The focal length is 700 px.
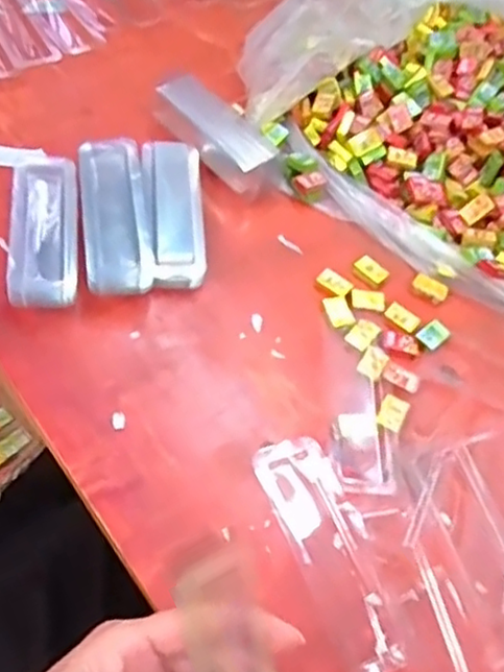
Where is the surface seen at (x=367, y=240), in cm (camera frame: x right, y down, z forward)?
(9.7, -8.0, 59.3)

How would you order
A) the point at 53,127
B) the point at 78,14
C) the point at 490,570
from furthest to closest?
the point at 78,14 → the point at 53,127 → the point at 490,570

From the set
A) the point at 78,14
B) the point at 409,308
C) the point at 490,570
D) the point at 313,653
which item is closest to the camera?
the point at 313,653

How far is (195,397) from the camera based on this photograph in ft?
1.58

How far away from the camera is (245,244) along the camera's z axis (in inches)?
22.79

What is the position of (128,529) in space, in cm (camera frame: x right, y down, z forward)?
(-7.4, 11.5, 42.1)

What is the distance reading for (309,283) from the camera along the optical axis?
21.78 inches

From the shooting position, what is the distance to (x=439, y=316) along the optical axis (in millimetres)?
556

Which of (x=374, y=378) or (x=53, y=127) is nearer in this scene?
(x=374, y=378)

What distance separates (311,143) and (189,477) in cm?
33.7

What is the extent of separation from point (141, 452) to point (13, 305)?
0.14m

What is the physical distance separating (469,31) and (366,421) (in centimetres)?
44.8

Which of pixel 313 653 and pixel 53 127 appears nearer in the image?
pixel 313 653

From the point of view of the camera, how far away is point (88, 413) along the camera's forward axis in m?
0.46

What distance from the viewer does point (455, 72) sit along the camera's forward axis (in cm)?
67.0

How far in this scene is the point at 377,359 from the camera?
51.6cm

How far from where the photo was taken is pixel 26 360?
462 mm

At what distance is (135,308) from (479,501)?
0.871 feet

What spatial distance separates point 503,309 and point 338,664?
0.998 ft

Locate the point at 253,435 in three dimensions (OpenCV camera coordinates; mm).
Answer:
(0, 65, 469)

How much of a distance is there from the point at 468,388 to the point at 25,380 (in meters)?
0.31

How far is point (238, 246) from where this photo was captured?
57.6 cm

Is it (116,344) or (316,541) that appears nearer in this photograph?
(316,541)
